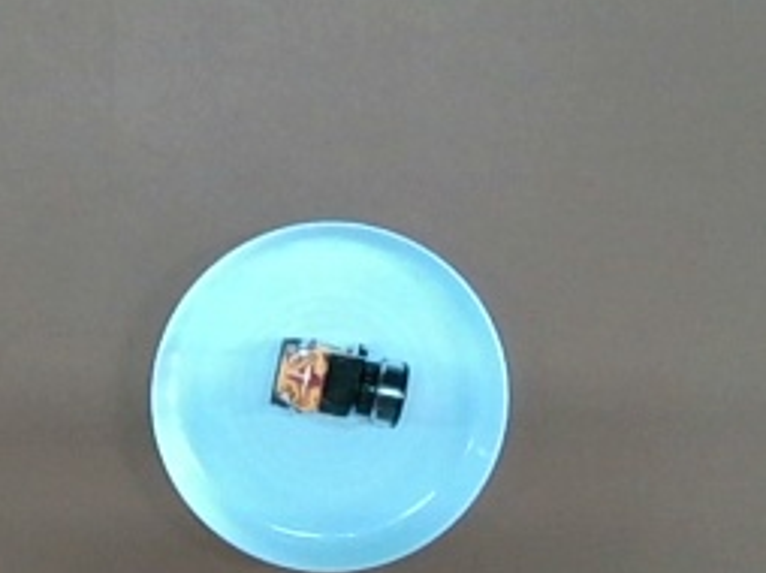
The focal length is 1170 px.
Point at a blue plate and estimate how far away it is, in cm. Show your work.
Location: (312, 493)
Edges: (152, 398), (508, 398)
Size in the image = 508 − 152 = 356 px
Real size ≈ 18.4 cm
Depth = focal length × real size ÷ size in the image = 1170 × 18.4 ÷ 356 = 60.5 cm
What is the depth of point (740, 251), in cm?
61.0
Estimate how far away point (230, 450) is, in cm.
62.1
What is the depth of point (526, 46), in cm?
60.1
